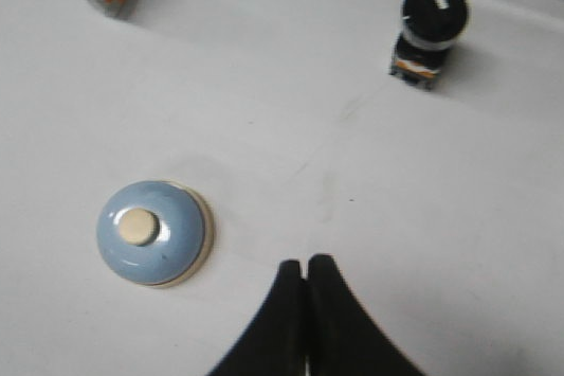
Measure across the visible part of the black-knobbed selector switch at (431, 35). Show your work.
Physical size ≈ 3.0 cm
Endpoints: (402, 21), (452, 46)
Size in pixels = √((452 - 402)² + (46 - 21)²) = 56 px
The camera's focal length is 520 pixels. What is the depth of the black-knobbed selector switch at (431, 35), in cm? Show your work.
Depth = focal length × physical size / size in pixels = 520 × 3.0 / 56 = 27.9 cm
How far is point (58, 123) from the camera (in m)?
0.336
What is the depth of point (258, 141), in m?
0.327
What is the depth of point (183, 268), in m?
0.291
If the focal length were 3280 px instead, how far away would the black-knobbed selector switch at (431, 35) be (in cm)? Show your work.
Depth = focal length × physical size / size in pixels = 3280 × 3.0 / 56 = 175.7 cm
